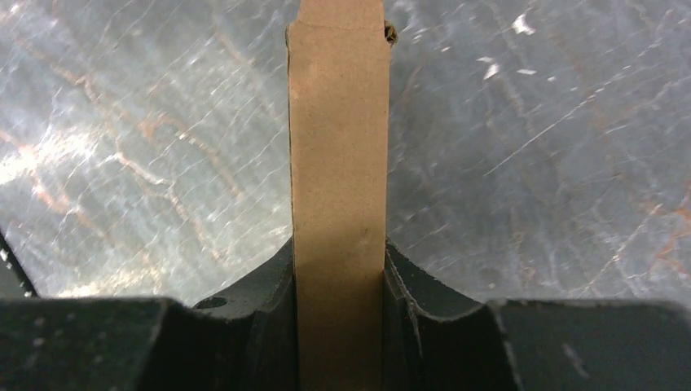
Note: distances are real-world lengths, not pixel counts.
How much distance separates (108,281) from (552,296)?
0.942 ft

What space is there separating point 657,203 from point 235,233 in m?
0.240

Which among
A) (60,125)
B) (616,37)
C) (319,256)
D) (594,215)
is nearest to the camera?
(319,256)

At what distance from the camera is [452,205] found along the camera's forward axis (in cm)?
20.1

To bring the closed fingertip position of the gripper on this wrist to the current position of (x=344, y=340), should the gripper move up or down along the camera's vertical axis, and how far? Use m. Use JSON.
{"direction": "down", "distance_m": 0.025}

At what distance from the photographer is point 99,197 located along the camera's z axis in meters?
0.226

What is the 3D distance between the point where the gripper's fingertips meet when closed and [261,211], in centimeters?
8.2

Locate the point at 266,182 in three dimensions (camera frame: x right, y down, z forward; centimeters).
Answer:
(-4.6, -0.9, 21.0)

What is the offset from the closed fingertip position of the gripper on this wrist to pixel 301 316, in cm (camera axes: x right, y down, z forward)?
(-1.0, 1.6, -5.3)

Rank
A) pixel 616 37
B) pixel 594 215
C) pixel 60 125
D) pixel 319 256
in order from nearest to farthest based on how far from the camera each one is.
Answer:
pixel 319 256, pixel 616 37, pixel 594 215, pixel 60 125

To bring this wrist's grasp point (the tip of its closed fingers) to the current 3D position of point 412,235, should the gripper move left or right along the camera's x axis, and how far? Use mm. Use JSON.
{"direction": "right", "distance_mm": 42}

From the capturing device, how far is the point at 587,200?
0.629ft

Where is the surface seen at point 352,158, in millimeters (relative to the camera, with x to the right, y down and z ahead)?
(2, -10, 90)

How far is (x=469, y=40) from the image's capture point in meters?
0.179

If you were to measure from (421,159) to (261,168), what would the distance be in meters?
0.093

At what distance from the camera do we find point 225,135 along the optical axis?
0.206m

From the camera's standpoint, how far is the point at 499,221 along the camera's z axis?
20.0 centimetres

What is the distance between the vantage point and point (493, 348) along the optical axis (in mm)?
34

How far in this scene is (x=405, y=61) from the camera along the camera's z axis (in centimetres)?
18.5

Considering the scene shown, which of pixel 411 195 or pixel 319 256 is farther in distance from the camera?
pixel 411 195

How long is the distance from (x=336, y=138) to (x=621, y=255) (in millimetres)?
198

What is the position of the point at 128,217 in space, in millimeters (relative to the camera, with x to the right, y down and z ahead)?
(-140, 13, 227)

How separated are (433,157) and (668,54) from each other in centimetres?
12.2

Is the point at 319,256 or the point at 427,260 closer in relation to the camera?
the point at 319,256

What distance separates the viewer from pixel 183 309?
36 mm
